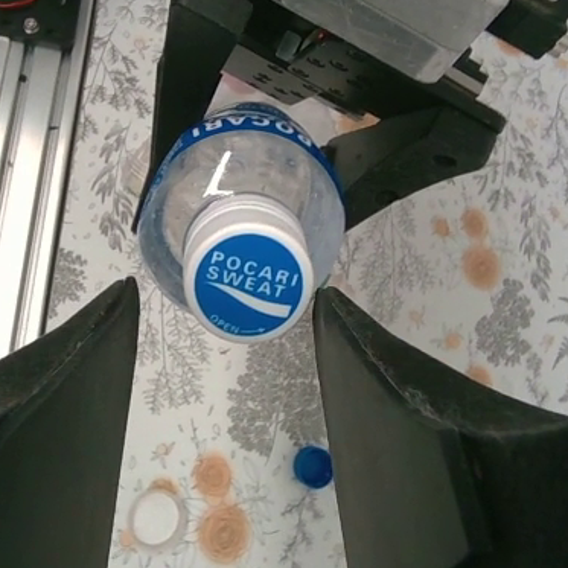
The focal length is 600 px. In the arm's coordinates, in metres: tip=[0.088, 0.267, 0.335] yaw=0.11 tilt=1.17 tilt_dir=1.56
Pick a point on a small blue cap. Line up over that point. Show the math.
Small blue cap: at (312, 468)
Where the gripper would land: (225, 298)
Gap right in the picture: about 0.159 m
Gap up in the picture: about -0.076 m
Picture right, in the arm's axes = (cos(yaw), sin(yaw)) = (cos(0.11), sin(0.11)) = (0.994, 0.110)
Picture up, in the arm's axes = (-sin(yaw), cos(yaw)) = (-0.110, 0.994)
Move = gap right * picture right + gap up * picture up = 0.159 * (0.994, 0.110) + (-0.076) * (-0.110, 0.994) = (0.166, -0.058) m
Target = tip + move = (0.088, 0.267) + (0.166, -0.058) = (0.254, 0.209) m
Distance to move = sqrt(0.166^2 + (-0.058)^2) = 0.176 m
Lined up already (within 0.02 m)? 0.176 >= 0.02, so no
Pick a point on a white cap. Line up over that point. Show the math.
White cap: at (157, 516)
Where the gripper would land: (225, 298)
Gap right in the picture: about 0.039 m (as if seen from straight overhead; perspective puts the point's pixel left of the landing spot)
Gap up in the picture: about -0.107 m
Picture right, in the arm's axes = (cos(yaw), sin(yaw)) = (cos(0.11), sin(0.11)) = (0.994, 0.110)
Picture up, in the arm's axes = (-sin(yaw), cos(yaw)) = (-0.110, 0.994)
Move = gap right * picture right + gap up * picture up = 0.039 * (0.994, 0.110) + (-0.107) * (-0.110, 0.994) = (0.051, -0.102) m
Target = tip + move = (0.088, 0.267) + (0.051, -0.102) = (0.139, 0.165) m
Distance to move = sqrt(0.051^2 + (-0.102)^2) = 0.114 m
Lined up already (within 0.02 m)? 0.114 >= 0.02, so no
